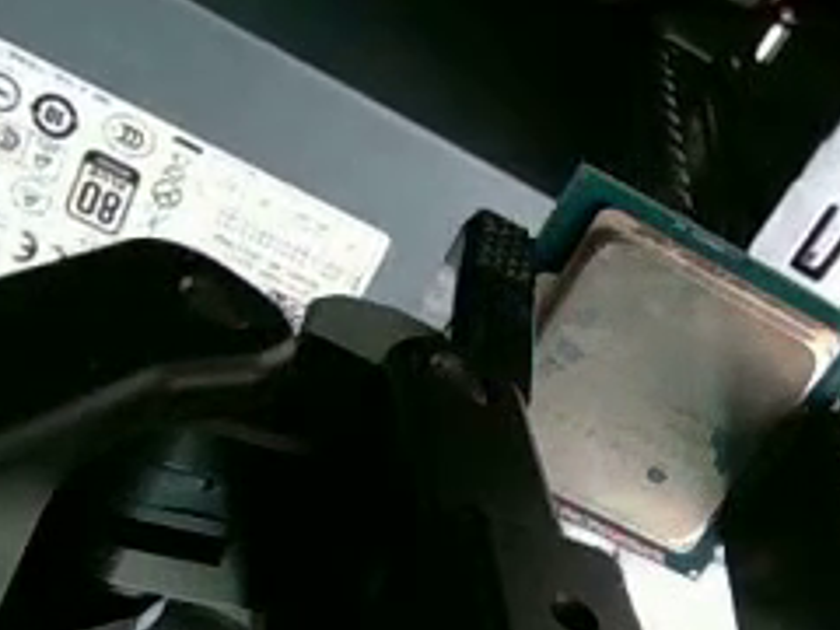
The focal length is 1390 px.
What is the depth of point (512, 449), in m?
0.108
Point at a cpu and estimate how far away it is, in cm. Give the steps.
Location: (673, 393)
Endpoints: (577, 515), (729, 251)
Size in the image = sqrt((729 - 577)^2 + (515 - 251)^2) = 305 px
Physical size: about 3.4 cm
Depth = focal length * physical size / size in the image = 1390 * 3.4 / 305 = 15.5 cm
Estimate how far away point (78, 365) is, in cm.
9.4
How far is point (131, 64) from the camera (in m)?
0.202
